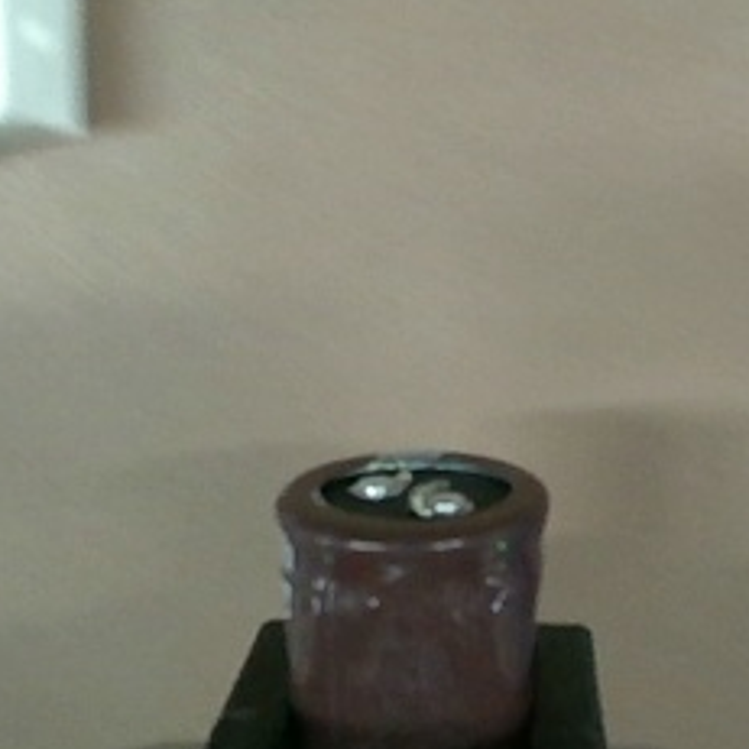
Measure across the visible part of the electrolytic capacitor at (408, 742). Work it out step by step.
True size ≈ 2.3 cm
Opposite edges: (303, 742), (523, 742)
Apparent size = 523 − 303 = 220 px
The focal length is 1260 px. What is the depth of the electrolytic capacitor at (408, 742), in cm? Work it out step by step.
Distance = focal length × true size / apparent size = 1260 × 2.3 / 220 = 13.2 cm
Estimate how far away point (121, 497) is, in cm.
20.2
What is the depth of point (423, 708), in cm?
12.8
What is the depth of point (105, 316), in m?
0.200
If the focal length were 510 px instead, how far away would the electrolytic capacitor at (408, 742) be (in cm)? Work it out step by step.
Distance = focal length × true size / apparent size = 510 × 2.3 / 220 = 5.3 cm
